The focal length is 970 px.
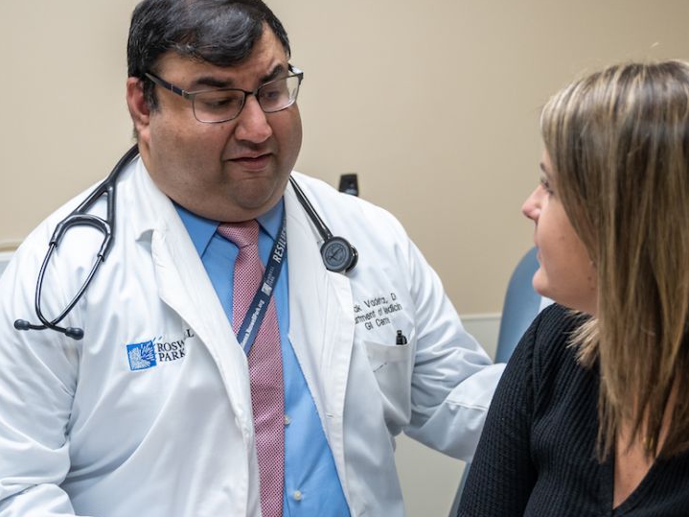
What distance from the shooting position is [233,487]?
1.33m

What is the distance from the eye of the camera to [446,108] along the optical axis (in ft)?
7.48

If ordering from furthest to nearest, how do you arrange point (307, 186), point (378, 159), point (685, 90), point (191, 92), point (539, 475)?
point (378, 159) > point (307, 186) > point (191, 92) > point (539, 475) > point (685, 90)

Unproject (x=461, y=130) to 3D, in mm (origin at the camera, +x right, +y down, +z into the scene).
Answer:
(277, -301, 2295)

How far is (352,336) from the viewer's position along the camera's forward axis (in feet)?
4.85

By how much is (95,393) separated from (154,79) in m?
0.44

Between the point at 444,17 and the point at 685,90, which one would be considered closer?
the point at 685,90

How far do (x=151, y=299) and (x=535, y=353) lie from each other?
55 cm

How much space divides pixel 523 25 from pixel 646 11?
321 mm

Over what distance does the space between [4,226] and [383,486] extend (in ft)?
3.48

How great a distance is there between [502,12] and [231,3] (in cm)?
108

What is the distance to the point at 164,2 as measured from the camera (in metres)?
1.39

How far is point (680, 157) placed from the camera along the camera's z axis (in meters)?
0.93

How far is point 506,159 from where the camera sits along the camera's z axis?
233 centimetres

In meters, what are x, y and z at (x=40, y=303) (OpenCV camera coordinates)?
(-0.41, 0.06, 1.34)

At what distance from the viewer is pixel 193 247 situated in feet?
4.73

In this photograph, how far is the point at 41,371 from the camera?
1.33 m

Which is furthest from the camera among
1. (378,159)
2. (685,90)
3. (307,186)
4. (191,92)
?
(378,159)

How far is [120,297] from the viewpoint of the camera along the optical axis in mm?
1374

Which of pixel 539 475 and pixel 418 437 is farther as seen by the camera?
pixel 418 437

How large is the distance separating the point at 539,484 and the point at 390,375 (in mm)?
482

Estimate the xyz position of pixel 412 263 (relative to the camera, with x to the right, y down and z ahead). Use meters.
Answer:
(0.12, 0.01, 1.66)

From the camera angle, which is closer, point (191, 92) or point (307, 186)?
point (191, 92)
